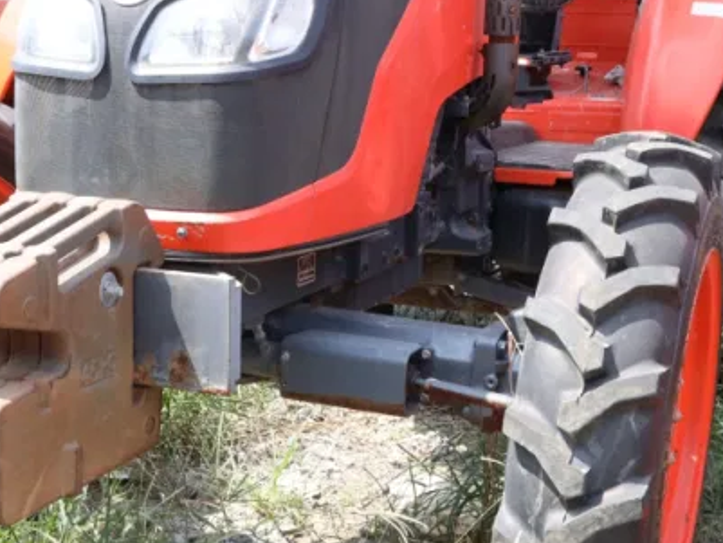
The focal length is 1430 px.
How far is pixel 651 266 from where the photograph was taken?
253 centimetres

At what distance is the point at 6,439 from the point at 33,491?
0.12 m

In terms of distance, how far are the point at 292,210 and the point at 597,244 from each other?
1.84 ft

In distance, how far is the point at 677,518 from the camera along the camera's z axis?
3013mm

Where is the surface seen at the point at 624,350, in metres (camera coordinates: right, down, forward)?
(0.45, 0.13, 2.45)

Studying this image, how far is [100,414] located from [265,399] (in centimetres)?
205

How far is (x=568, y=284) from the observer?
8.36 feet

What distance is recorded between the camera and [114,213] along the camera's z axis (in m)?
2.43

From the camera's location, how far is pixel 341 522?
3.62 meters

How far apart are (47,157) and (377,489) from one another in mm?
1466

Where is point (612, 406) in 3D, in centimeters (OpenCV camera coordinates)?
(41, 22, 240)

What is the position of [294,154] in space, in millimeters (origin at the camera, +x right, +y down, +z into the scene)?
(-123, -217, 2638)

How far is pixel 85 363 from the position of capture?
2381 millimetres

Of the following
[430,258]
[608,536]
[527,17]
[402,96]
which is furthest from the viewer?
[527,17]

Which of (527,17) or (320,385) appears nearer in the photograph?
(320,385)

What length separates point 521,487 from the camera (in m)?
2.47

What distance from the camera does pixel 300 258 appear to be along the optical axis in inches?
109

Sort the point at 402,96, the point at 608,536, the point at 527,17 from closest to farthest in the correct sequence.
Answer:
1. the point at 608,536
2. the point at 402,96
3. the point at 527,17

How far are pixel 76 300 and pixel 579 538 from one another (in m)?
0.90

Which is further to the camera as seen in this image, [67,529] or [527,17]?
[527,17]

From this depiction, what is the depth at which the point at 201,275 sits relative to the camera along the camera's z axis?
2.49m

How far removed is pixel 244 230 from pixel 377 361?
34 cm

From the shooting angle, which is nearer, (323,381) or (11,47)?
(323,381)
